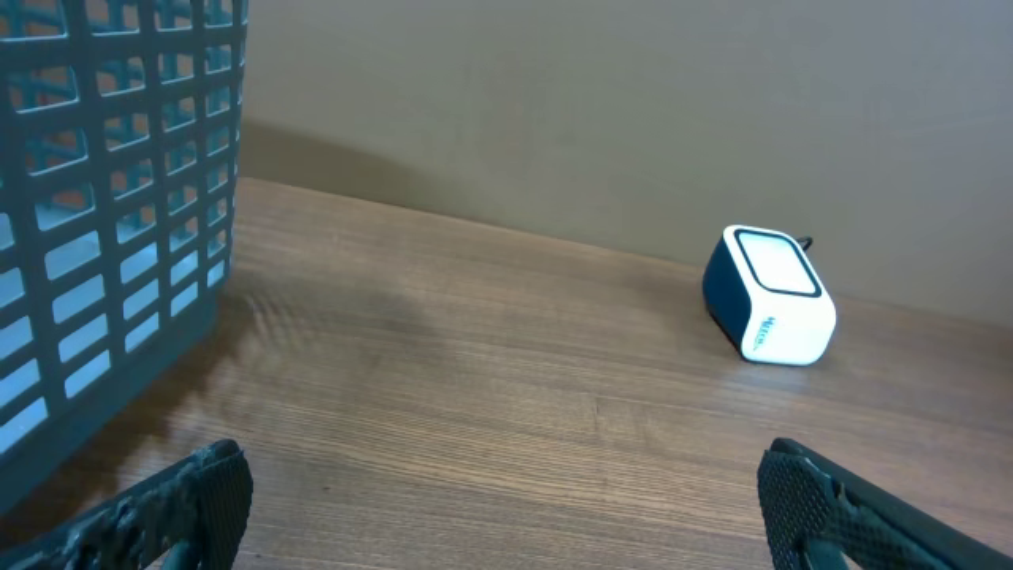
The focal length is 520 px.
Looking at this picture, how long is the scanner @ (771,296)? Tell me briefly.
=> It's about 14.8 cm long.
Out of the scanner @ (771,296) and the basket @ (111,190), which one is the farther away? Tell me briefly.
=> My answer is the scanner.
Check whether the width of the scanner @ (771,296) is under 20 cm. Return a boolean.
=> True
